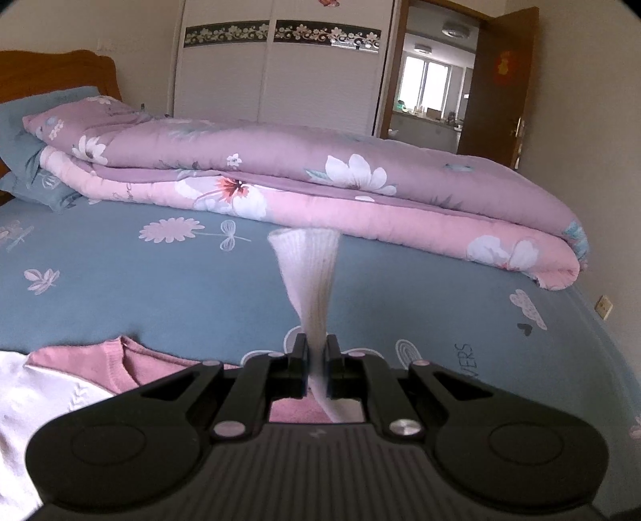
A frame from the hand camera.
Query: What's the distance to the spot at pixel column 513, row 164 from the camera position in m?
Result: Approx. 1.775 meters.
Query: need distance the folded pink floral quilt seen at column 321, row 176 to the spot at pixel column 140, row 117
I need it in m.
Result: Approx. 0.774 meters.
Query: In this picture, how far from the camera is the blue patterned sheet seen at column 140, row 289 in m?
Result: Approx. 0.419 meters.
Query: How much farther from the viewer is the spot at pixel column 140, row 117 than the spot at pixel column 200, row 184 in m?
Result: Approx. 0.200 meters.
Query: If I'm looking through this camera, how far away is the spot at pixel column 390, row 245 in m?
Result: Approx. 0.636 meters.
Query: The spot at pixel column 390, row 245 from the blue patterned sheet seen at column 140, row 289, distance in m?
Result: Approx. 0.498 meters.
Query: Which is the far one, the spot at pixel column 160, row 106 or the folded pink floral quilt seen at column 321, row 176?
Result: The spot at pixel column 160, row 106.
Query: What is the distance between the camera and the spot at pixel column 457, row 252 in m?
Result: Approx. 0.621 meters.
